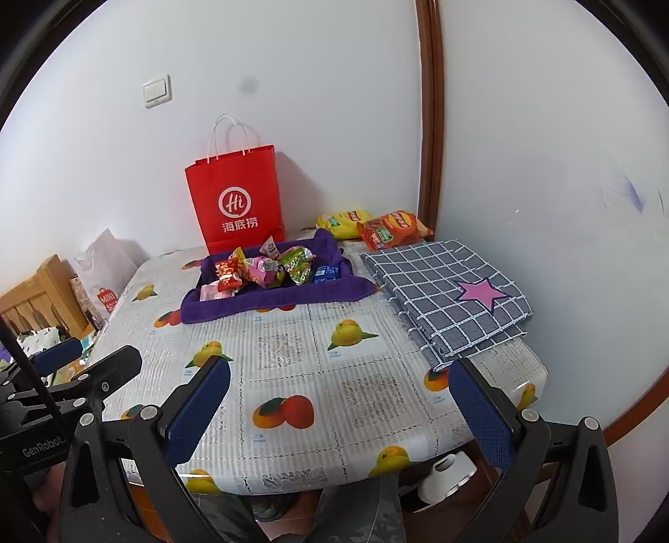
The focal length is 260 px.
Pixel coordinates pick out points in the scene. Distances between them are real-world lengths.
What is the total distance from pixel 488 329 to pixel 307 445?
12.99 inches

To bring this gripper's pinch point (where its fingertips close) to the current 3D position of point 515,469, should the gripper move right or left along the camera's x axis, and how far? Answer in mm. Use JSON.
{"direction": "right", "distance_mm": 46}

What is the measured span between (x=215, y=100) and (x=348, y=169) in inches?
17.77

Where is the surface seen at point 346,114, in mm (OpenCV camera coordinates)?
(22, -484, 617)

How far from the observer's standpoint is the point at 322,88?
0.556 meters

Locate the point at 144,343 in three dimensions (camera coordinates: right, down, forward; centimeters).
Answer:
(-39.6, 12.0, 40.5)

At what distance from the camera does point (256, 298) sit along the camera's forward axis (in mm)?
470

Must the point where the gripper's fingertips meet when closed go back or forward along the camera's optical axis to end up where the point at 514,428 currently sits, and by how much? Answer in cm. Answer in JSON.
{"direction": "back", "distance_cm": 7.2}

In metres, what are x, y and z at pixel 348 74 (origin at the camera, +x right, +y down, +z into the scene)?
(0.029, -0.586, 0.541)

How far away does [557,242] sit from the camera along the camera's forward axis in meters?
0.360

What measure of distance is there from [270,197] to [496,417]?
0.642 meters

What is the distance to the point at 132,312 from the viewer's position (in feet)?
1.579

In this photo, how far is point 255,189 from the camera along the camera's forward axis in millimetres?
583

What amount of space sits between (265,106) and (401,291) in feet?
1.944

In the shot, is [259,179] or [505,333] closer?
[505,333]

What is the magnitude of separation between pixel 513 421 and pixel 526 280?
1.792 feet

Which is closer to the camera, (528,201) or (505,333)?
(505,333)

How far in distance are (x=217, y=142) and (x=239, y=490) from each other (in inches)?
30.40

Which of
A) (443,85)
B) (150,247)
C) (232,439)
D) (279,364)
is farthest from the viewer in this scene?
(150,247)

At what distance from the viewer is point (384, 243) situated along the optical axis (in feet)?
2.072

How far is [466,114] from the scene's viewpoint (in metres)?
0.517

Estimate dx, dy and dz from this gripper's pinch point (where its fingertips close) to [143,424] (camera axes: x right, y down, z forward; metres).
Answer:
(-0.063, 0.007, -0.074)

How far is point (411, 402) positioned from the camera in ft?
1.037

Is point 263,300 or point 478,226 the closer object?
point 263,300

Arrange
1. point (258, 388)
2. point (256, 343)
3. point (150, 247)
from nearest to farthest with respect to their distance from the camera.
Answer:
point (258, 388), point (256, 343), point (150, 247)

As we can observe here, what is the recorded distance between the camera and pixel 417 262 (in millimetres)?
559

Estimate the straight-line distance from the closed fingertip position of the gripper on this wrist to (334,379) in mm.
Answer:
246
